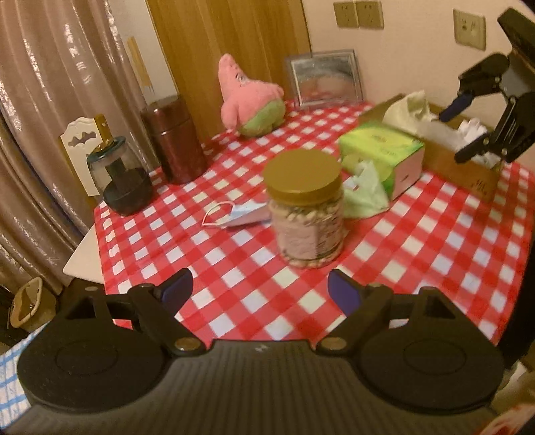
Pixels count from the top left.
Planning a pinch grasp on the nut jar @ (303, 180): how wide is it?
1) 89 millimeters
2) 191 millimeters
-> 1
Along whichever side is longest, how long is the nut jar @ (303, 180)?
1) 162 millimeters
2) 297 millimeters
-> 1
Need to know the nearer one: the dark brown canister @ (168, 121) or the pink plush @ (246, 97).
1) the pink plush
2) the dark brown canister
-> 2
